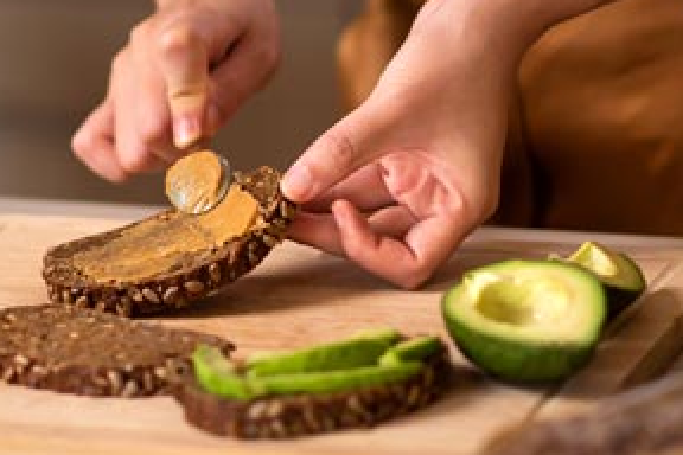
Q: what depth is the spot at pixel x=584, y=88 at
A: approximately 2.24m
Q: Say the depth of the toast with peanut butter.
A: approximately 1.93m
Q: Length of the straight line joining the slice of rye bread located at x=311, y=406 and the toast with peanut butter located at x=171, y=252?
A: approximately 0.22m
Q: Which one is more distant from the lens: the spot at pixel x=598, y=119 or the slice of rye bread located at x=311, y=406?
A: the spot at pixel x=598, y=119
